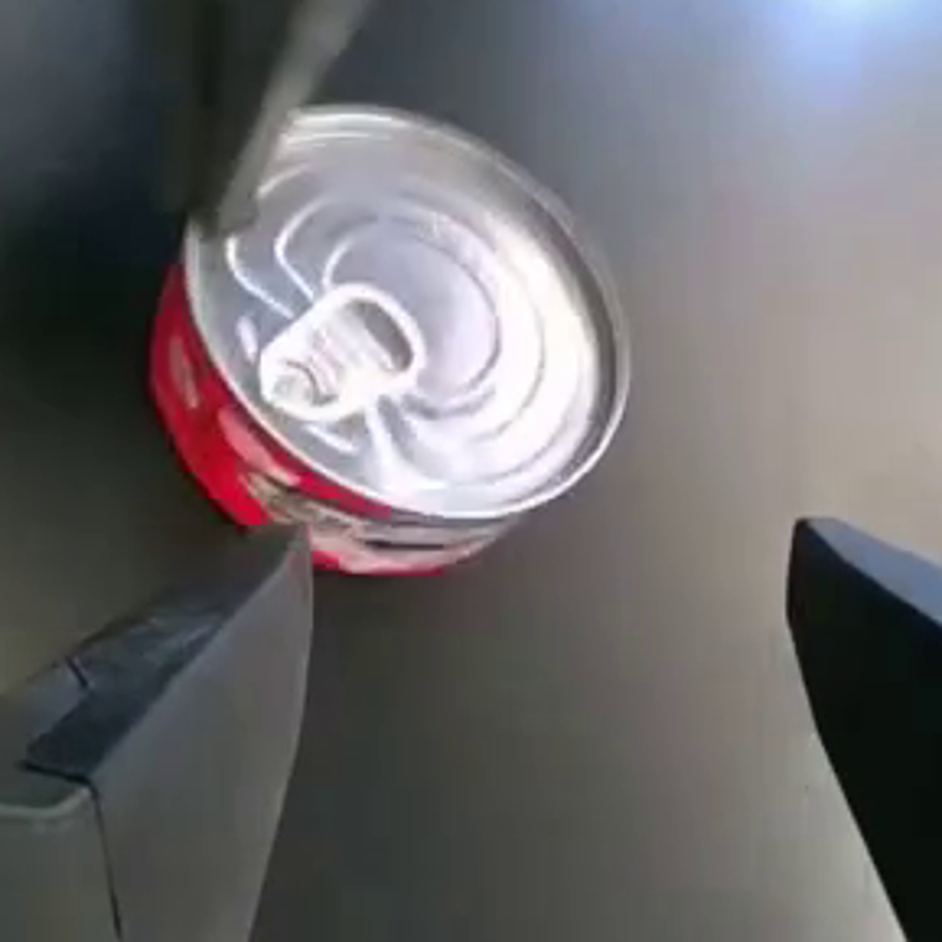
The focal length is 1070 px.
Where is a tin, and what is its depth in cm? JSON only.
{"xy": [389, 330], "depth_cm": 18.4}
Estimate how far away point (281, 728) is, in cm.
9.3
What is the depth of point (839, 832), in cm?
21.0
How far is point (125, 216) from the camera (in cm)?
20.8
